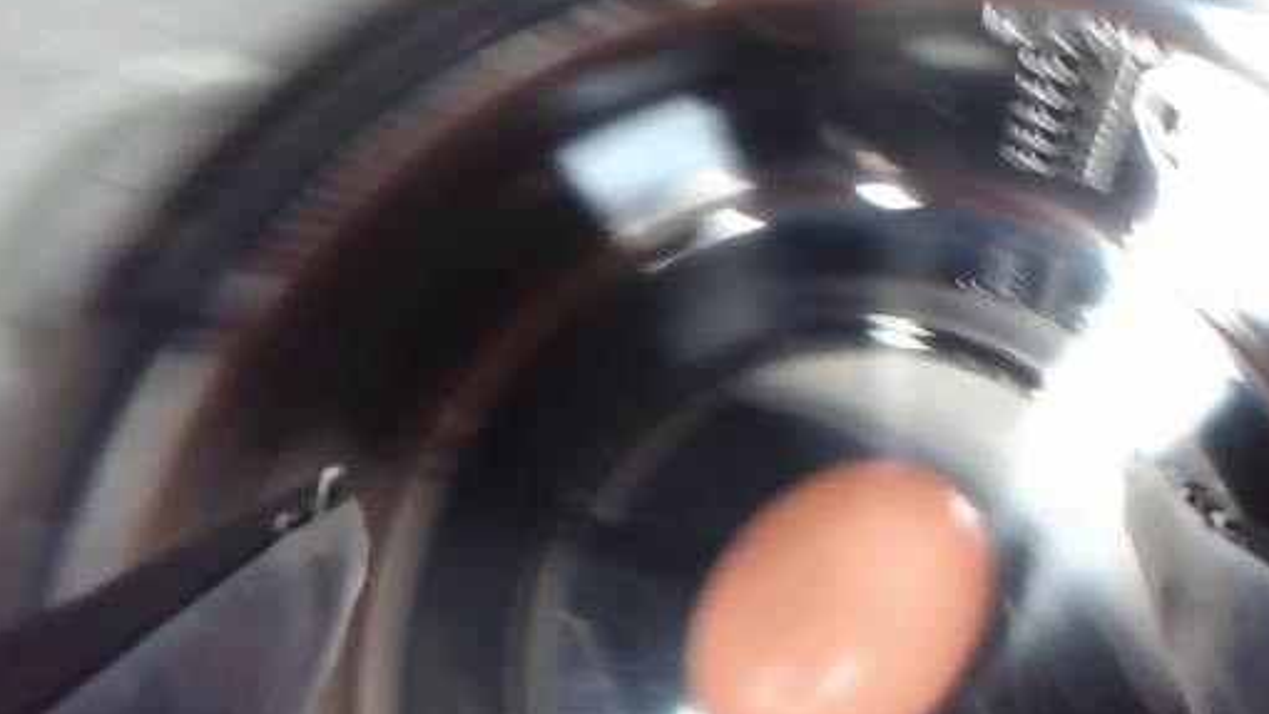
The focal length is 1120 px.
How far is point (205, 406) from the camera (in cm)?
16.7
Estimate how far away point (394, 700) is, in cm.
20.4
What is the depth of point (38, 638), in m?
0.088
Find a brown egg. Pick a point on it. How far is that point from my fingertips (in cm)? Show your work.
Where the fingertips would meet: pixel (755, 501), depth ≈ 13.4 cm
Brown egg: pixel (839, 613), depth ≈ 18.0 cm
Ahead = object depth − fingertip depth = 18.0 − 13.4 = 4.6 cm
Right of the fingertips ≈ 1.3 cm
Down from the fingertips ≈ 2.7 cm
Straight-line distance = √(ahead² + right² + down²) = √(4.6² + 1.3² + 2.7²) = 5.5 cm
